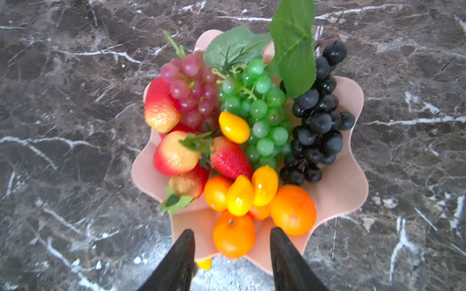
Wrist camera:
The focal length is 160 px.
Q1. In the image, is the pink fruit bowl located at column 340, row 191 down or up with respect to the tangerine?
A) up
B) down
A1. A

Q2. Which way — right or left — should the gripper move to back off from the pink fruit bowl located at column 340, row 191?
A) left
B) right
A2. A

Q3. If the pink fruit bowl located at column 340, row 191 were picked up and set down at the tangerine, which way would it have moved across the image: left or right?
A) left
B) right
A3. A

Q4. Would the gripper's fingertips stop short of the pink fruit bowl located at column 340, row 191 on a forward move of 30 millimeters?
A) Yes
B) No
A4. A

